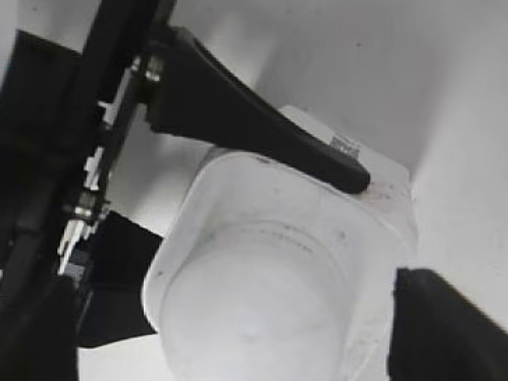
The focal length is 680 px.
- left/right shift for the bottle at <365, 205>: 3.2 centimetres right
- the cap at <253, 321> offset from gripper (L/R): 0.4 centimetres right
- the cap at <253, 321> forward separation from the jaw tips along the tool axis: 1.4 centimetres
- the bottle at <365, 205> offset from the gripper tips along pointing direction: 4.5 centimetres
